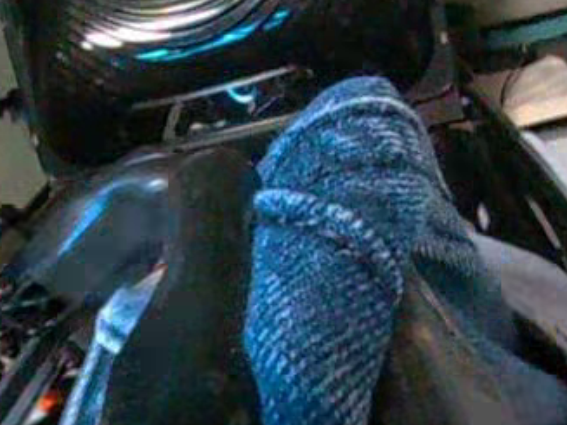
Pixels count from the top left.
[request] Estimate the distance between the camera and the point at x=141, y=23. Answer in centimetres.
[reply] 73.7 cm
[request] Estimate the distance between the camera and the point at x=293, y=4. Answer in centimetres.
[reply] 71.0 cm
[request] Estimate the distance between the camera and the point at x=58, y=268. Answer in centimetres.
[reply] 18.7 cm
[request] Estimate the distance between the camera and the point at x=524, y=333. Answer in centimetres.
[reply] 11.9 cm
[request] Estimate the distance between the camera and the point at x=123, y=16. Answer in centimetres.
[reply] 73.9 cm
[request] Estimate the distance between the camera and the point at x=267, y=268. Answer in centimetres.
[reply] 6.3 cm
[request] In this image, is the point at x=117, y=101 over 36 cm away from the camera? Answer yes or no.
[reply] yes
